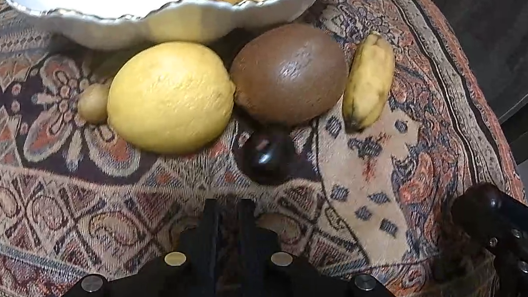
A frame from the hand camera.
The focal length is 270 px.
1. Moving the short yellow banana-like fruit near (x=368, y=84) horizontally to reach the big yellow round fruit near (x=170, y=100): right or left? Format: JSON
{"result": "left"}
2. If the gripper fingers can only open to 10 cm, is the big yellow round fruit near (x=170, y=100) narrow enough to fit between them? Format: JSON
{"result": true}
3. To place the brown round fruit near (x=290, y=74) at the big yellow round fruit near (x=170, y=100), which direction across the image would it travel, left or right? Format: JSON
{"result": "left"}
